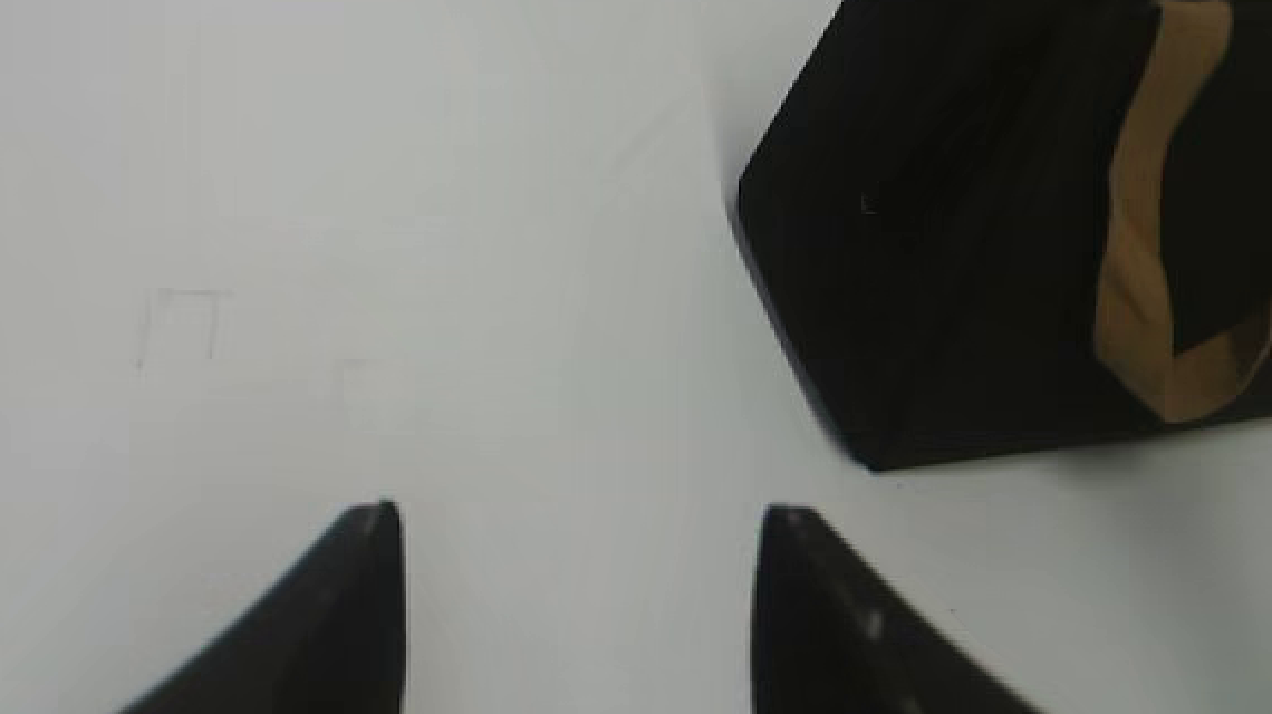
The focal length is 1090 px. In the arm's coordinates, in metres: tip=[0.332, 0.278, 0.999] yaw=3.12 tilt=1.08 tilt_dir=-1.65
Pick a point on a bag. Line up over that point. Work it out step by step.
Bag: at (1007, 217)
Spot straight below the gripper: below the image
Offset right in the image ≈ 0.152 m
Offset up in the image ≈ 0.196 m
Image right, in the arm's axes = (cos(yaw), sin(yaw)) = (cos(3.12), sin(3.12)) = (-1.000, 0.022)
Image up, in the arm's axes = (-sin(yaw), cos(yaw)) = (-0.022, -1.000)
Move = offset right · image right + offset up · image up = 0.152 · (-1.000, 0.022) + 0.196 · (-0.022, -1.000) = (-0.156, -0.193) m
Goal = tip + move = (0.332, 0.278) + (-0.156, -0.193) = (0.176, 0.085) m
Distance to move = √((-0.156)² + (-0.193)²) = 0.248 m
Lined up already (within 0.02 m)? 0.248 ≥ 0.02, so no
